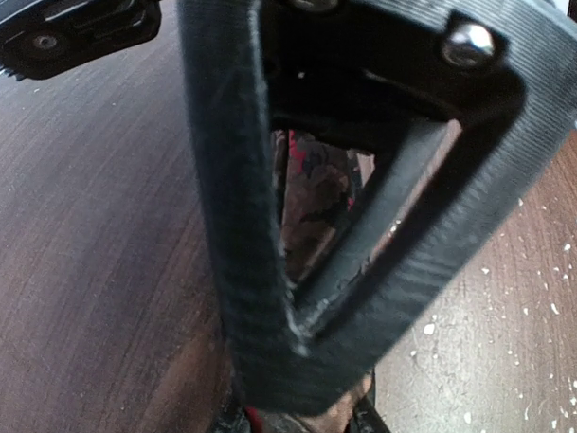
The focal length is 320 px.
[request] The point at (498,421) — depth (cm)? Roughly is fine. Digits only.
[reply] 9
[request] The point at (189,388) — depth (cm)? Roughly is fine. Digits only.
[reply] 10
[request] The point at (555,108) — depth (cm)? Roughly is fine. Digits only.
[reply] 3
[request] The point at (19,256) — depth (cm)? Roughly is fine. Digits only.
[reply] 13
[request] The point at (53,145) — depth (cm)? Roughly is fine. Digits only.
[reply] 18
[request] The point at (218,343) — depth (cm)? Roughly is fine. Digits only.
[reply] 11
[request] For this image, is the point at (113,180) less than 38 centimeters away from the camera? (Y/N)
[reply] Y
